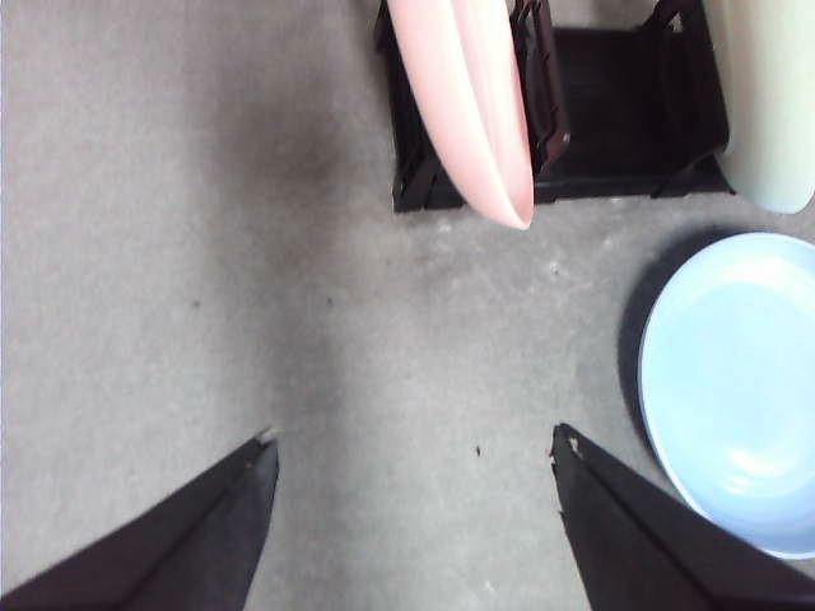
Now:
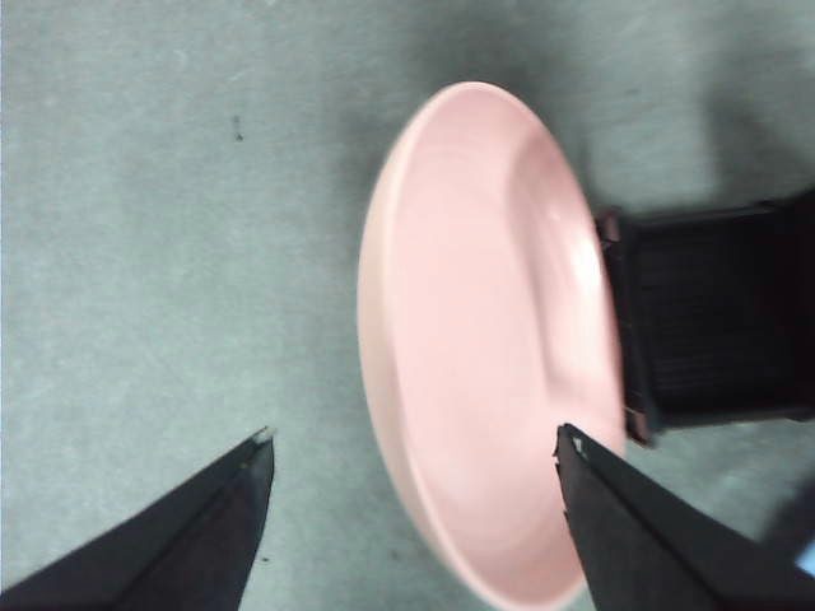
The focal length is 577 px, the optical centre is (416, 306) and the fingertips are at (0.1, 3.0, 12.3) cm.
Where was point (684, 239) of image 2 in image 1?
[572, 49]
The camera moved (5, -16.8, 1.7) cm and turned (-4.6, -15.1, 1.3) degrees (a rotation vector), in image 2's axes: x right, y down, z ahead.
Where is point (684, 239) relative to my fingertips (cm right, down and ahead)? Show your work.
In image 1: (572, 49)
Lens distortion: small
Without the rotation = (572, 49) rotated by (4.6, 15.1, -1.3) degrees = (756, -50)
Disparity in y = -50 - 239 = -289 px
Pixels from centre = -50 - 306 = -356 px
Depth = (focal length * move down - pixels from centre * move ahead) / disparity = (577 * (-16.8) - (-356) * 1.7) / (-289) = (-9693.6 - (-605.2)) / (-289) = -9088.4 / (-289) = 31.4 cm
Right of the camera = (x - centre x) * depth / focal length = (684 - 416) * 31.4 / 577 = 14.6 cm
Down from the camera = (y - centre y) * depth / focal length = (239 - 306) * 31.4 / 577 = -3.6 cm
From the fingertips = (right, down, depth) - fingertips = (14.6, -3.6, 31.4) - (0.1, 3.0, 12.3) = (14.5, -6.6, 19.1) cm
Between the fingers? no
